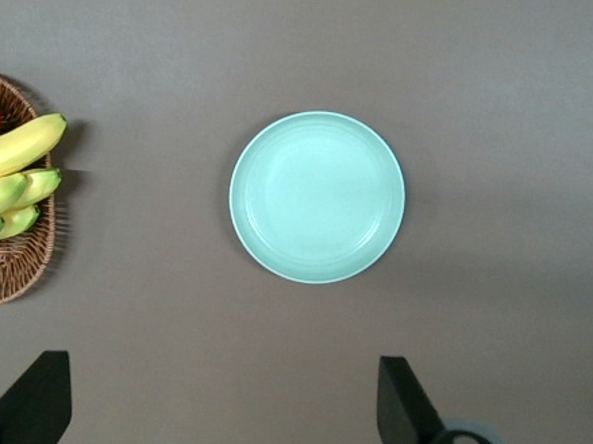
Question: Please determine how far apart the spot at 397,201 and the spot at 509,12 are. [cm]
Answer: 24.7 cm

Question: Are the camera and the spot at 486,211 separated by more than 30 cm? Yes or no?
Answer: yes

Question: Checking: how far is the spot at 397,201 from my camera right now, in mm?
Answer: 605 mm

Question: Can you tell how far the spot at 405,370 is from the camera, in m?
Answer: 0.144 m

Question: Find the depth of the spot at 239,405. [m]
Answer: 0.671 m

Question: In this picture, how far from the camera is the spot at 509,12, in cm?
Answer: 59.0 cm

